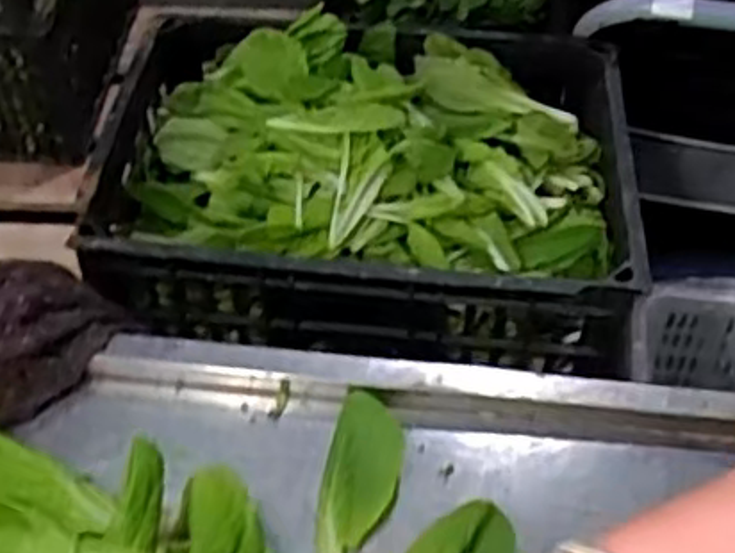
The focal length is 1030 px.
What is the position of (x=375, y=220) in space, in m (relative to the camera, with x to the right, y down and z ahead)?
(0.007, -0.047, 0.862)

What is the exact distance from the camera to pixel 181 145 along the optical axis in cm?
93.5

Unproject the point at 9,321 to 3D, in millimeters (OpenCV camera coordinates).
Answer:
(-203, 25, 599)

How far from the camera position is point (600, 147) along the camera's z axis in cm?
96.7

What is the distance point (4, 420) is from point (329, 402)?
185 mm

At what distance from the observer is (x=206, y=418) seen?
2.032ft

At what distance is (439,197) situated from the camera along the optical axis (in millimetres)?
850

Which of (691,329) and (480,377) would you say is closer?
(480,377)

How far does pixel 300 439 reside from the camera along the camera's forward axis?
605 millimetres

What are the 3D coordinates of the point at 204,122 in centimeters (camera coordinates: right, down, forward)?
(-14.8, -14.1, 93.8)

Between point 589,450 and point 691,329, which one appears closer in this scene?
point 589,450

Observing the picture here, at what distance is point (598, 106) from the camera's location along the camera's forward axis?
972 mm

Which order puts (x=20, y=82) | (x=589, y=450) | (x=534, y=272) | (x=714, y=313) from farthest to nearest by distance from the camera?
(x=20, y=82)
(x=714, y=313)
(x=534, y=272)
(x=589, y=450)

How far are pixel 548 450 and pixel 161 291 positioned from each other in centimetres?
41.5

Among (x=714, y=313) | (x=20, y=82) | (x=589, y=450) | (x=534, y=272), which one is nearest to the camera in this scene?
(x=589, y=450)

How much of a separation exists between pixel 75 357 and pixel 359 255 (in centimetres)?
29.9

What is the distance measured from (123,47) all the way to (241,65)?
0.94 meters

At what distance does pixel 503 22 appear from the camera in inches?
56.25

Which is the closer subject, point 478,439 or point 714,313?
point 478,439

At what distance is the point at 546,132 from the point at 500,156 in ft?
0.23

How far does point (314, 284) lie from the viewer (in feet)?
2.75

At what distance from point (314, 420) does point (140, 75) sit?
497 mm

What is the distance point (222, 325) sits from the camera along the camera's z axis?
900 mm
